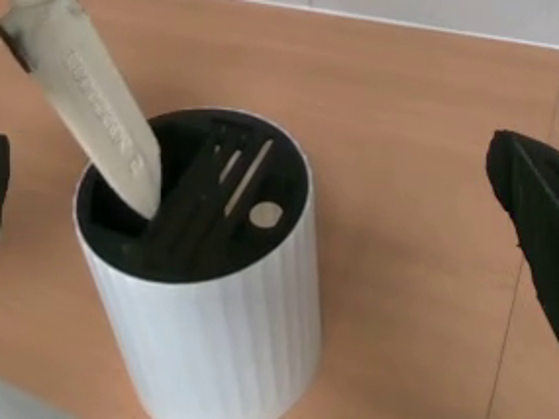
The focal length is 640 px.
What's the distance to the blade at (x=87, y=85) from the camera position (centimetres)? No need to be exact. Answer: 33 centimetres
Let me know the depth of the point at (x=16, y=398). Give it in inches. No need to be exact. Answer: 22 inches
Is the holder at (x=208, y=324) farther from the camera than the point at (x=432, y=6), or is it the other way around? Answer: the point at (x=432, y=6)
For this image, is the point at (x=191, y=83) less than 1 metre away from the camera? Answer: yes
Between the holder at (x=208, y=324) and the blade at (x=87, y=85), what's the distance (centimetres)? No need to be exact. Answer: 15 centimetres
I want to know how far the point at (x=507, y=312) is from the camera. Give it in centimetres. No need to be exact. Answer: 56 centimetres
